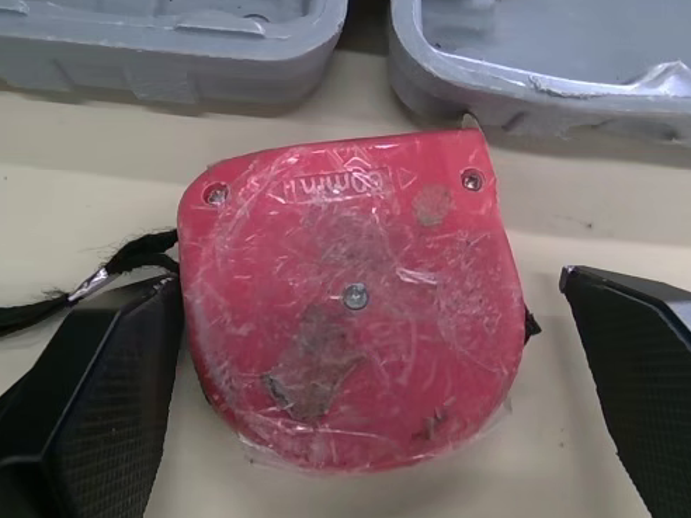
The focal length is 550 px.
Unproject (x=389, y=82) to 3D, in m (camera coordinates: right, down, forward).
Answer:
(0.010, -0.040, 0.123)

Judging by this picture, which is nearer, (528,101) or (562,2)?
(528,101)

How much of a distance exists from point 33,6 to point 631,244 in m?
0.124

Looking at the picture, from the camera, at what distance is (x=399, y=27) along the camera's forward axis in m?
0.104

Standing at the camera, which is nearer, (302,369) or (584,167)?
(302,369)

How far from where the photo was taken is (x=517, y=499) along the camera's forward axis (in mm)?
100

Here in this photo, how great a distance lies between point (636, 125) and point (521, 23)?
3.6 cm

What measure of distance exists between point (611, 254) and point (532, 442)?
0.138ft

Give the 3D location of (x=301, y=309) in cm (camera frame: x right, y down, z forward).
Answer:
(-0.7, 0.8, 8.5)

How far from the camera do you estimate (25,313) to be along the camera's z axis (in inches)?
3.82

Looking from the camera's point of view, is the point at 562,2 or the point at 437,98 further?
the point at 562,2

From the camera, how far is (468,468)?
101 mm

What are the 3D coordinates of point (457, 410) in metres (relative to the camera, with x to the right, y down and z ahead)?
(0.017, 0.023, 0.085)

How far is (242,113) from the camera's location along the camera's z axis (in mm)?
118

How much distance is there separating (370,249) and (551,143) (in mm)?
59

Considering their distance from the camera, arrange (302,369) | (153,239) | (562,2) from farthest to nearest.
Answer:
(562,2)
(153,239)
(302,369)

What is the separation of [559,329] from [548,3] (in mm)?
77

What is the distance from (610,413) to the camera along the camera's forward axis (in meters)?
0.091

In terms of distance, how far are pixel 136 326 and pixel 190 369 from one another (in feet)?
0.082

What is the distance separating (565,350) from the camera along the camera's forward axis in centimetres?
10.9

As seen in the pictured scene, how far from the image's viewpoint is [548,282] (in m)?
0.113

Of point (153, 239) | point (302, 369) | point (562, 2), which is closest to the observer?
point (302, 369)

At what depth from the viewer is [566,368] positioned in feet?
0.354
